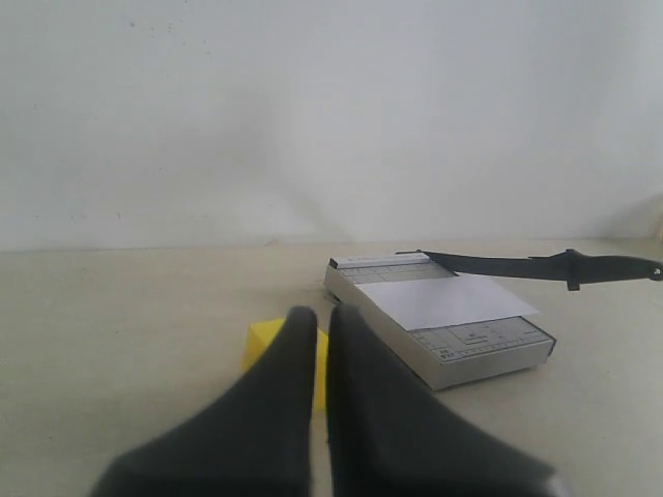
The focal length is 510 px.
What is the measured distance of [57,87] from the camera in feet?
1.88

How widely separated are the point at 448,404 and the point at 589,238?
2.759ft

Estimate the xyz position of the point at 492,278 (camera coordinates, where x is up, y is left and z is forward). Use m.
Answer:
(-0.084, -0.263, 0.822)

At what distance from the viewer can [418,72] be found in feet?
2.54

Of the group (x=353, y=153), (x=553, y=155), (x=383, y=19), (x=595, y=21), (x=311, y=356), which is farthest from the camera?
(x=553, y=155)

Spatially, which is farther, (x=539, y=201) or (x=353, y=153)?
(x=539, y=201)

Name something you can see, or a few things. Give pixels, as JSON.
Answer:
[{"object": "cube", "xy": [263, 340]}]

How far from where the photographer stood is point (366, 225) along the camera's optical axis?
2.816ft

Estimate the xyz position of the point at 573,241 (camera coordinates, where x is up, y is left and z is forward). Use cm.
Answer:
(-3.6, -53.5, 112.5)

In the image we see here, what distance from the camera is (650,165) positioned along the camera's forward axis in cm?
115.4

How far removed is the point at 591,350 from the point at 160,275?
546 mm

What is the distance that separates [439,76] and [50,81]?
0.54m

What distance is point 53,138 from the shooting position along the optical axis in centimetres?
59.1

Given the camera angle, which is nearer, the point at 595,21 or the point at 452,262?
the point at 452,262

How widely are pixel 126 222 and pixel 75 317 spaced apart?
0.595 feet

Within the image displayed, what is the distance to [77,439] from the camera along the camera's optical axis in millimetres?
372

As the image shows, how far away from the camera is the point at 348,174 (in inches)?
31.40

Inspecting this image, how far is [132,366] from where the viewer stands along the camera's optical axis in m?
0.46
